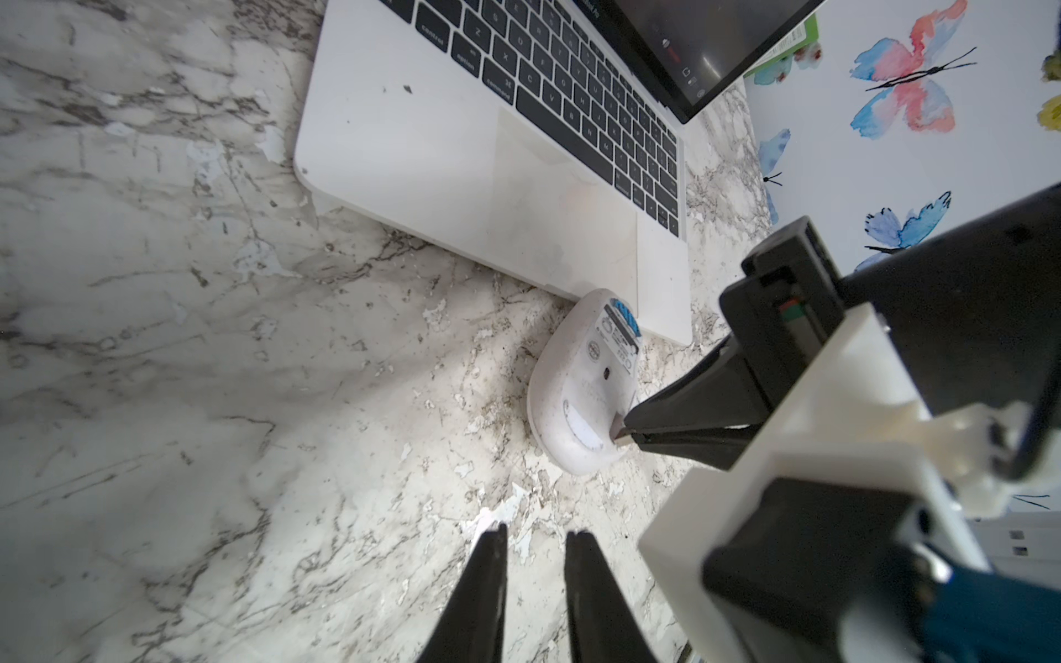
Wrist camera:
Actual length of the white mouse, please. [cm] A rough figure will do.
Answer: 10 cm
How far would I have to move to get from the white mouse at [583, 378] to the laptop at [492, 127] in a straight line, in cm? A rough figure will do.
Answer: 14 cm
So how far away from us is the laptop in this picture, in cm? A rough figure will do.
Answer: 21 cm
